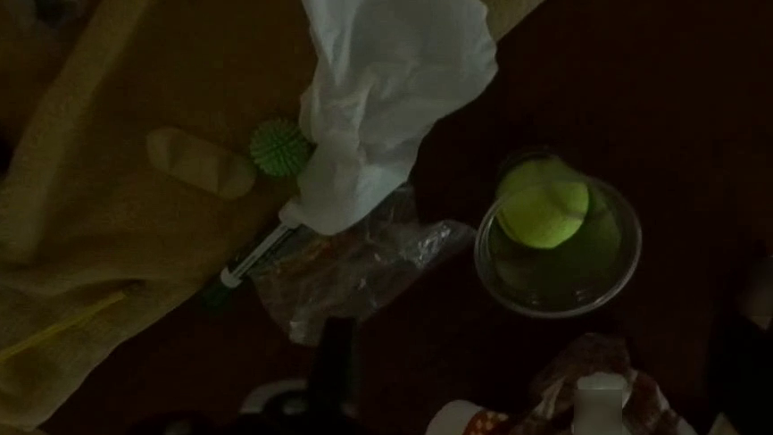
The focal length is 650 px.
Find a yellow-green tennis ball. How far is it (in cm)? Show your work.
Pixel: (541, 213)
Opposite edges: (543, 158), (543, 248)
Apparent size = 248 - 158 = 90 px
Actual size ≈ 5.8 cm
Depth = focal length × actual size / apparent size = 650 × 5.8 / 90 = 41.9 cm
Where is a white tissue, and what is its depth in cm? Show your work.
Pixel: (398, 29)
Opposite edges: (314, 77), (488, 82)
Apparent size = √((488 - 314)² + (82 - 77)²) = 174 px
Actual size ≈ 10.6 cm
Depth = focal length × actual size / apparent size = 650 × 10.6 / 174 = 39.6 cm
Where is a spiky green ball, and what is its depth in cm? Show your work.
Pixel: (279, 145)
Opposite edges: (258, 126), (301, 169)
Apparent size = √((301 - 258)² + (169 - 126)²) = 61 px
Actual size ≈ 3.9 cm
Depth = focal length × actual size / apparent size = 650 × 3.9 / 61 = 41.6 cm
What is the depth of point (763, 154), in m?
0.459
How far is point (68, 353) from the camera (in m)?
0.505
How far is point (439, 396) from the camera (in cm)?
57.3
